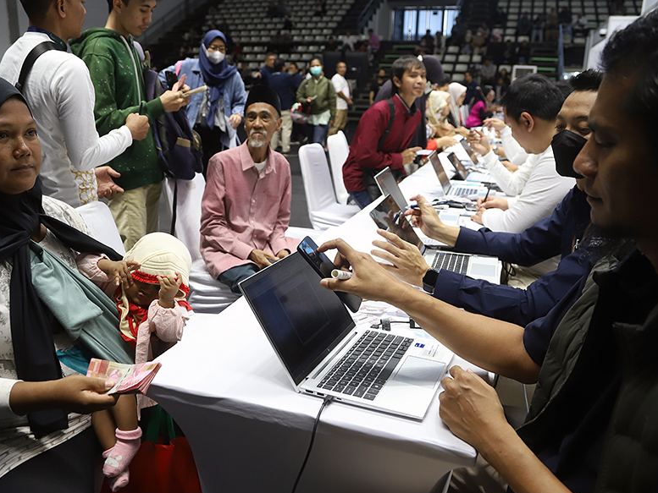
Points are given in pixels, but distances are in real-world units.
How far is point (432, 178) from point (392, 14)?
1859 cm

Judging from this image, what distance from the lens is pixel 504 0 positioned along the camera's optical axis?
1784 cm

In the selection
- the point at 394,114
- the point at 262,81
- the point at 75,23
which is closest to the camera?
the point at 75,23

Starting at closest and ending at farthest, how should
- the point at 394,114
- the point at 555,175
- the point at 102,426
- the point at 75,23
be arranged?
the point at 102,426, the point at 75,23, the point at 555,175, the point at 394,114

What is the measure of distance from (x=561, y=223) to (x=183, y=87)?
5.84ft

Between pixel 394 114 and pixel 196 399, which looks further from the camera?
pixel 394 114

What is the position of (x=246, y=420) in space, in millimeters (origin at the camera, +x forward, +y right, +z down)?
(1150, -181, 384)

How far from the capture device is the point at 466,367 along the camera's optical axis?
1.31 m

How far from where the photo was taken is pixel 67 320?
4.11 feet

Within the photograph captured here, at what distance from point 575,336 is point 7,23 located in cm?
1223

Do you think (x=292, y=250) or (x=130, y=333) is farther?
(x=292, y=250)

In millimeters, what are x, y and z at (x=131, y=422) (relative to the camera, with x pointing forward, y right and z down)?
(1305, -500, 447)

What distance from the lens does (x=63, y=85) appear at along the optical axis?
1.78 meters

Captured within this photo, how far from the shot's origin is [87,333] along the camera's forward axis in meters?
1.33

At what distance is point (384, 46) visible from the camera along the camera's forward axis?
16.4m

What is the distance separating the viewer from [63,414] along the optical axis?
3.93 ft

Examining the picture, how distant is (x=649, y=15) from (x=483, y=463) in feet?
3.63

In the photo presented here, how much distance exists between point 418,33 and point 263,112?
63.2 feet

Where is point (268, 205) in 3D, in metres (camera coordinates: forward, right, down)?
(2.62, -0.30, -0.20)

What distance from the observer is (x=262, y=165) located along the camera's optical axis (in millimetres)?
2579

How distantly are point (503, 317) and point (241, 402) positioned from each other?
0.84 metres

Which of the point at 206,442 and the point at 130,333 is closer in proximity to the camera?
the point at 206,442

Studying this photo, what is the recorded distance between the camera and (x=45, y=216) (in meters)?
1.37
